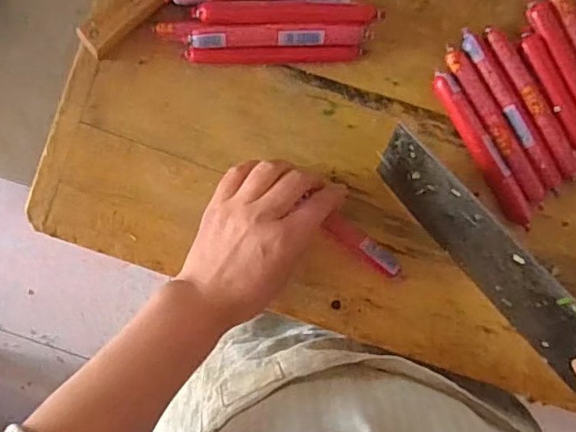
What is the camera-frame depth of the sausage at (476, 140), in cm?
44.1
